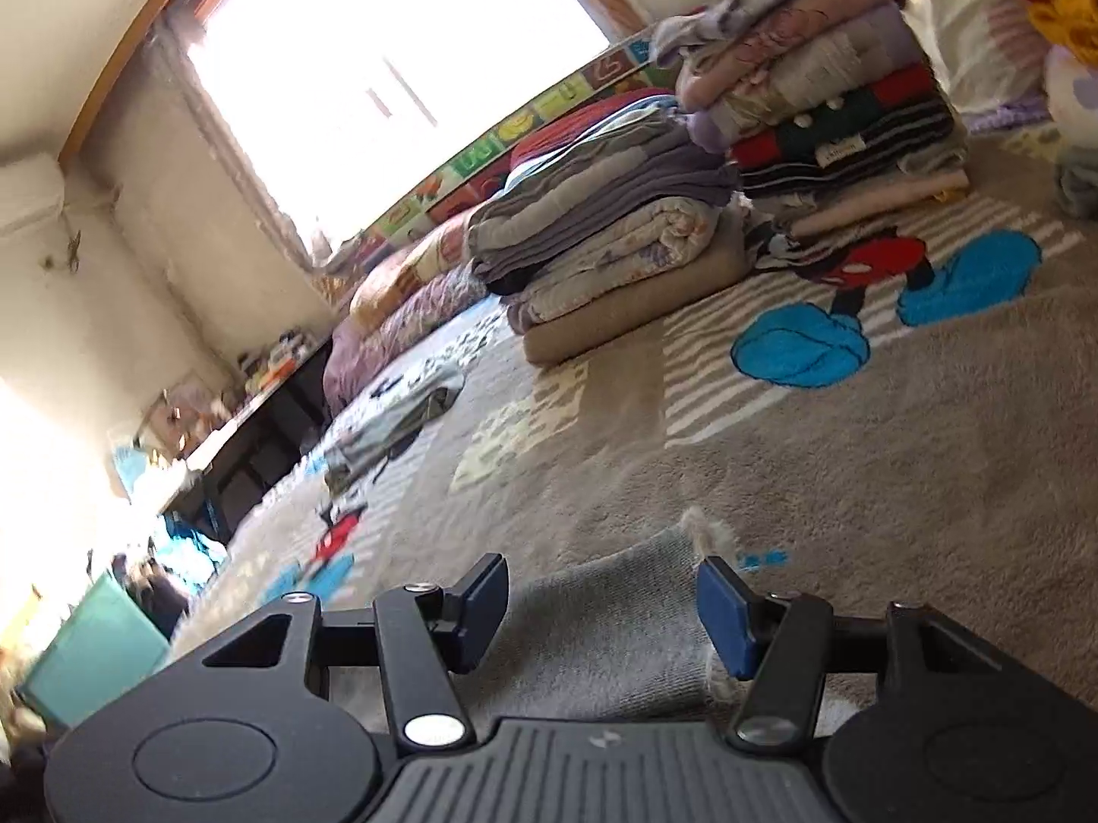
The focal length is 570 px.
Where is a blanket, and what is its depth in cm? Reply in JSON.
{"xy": [664, 234], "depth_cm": 49.1}
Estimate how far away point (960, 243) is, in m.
0.307
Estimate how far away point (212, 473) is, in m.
1.411
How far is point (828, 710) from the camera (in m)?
0.150
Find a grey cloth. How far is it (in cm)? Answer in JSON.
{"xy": [702, 29], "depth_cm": 34.2}
